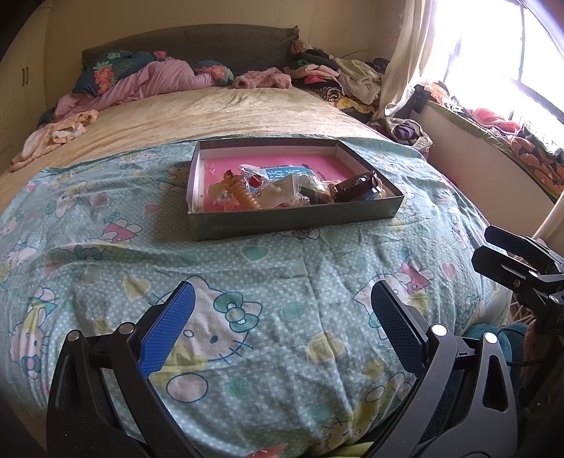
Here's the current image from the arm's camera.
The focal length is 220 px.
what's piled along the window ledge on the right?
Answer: It looks like a heap of clothes or fabric in mixed colours.
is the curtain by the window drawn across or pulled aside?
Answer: pulled aside
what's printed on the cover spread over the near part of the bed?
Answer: cartoon cats and hearts
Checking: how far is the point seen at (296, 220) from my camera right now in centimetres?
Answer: The point seen at (296, 220) sits about 25.6 cm away.
